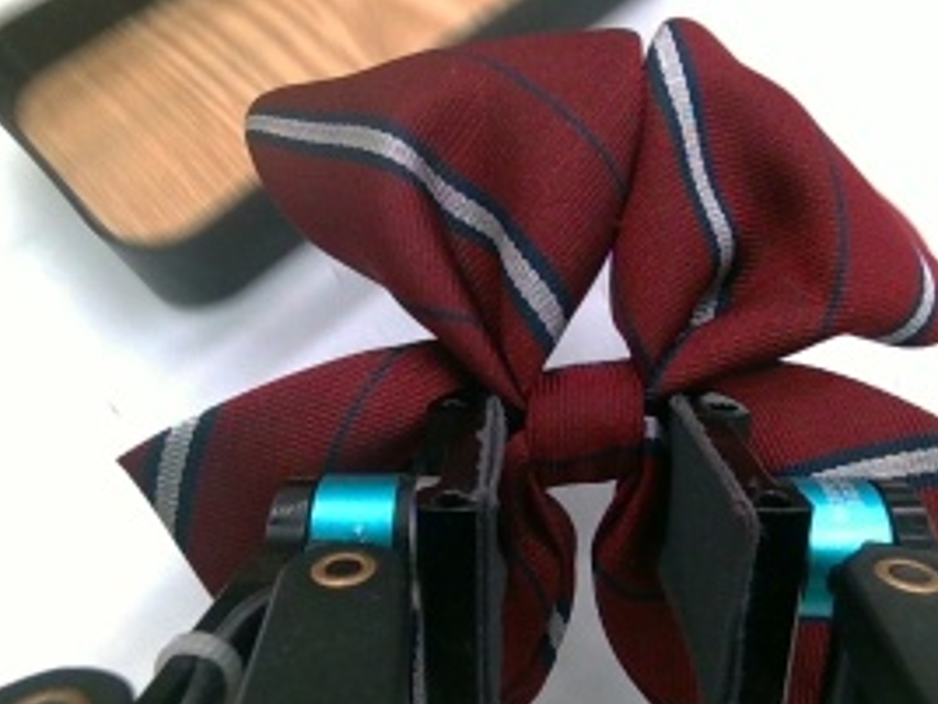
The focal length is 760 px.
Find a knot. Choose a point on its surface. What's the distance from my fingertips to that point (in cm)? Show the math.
Where the fingertips would meet: at (577, 455), depth ≈ 11.2 cm
Knot: at (586, 422), depth ≈ 9.2 cm
Ahead = object depth − fingertip depth = 9.2 − 11.2 = -2.0 cm
Right of the fingertips ≈ -0.1 cm
Down from the fingertips ≈ -0.5 cm
Total distance = √(ahead² + right² + down²) = √((-2.0)² + (-0.1)² + (-0.5)²) = 2.1 cm
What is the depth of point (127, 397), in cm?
18.0
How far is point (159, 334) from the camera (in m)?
0.186
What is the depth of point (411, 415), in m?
0.088
